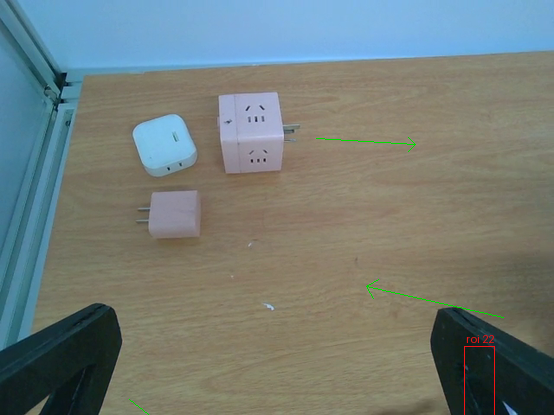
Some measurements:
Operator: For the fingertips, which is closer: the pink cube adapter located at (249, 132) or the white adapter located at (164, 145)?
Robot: The pink cube adapter
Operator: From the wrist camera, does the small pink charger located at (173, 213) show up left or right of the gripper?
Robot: Left
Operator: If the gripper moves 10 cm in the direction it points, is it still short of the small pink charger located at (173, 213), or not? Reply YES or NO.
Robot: YES
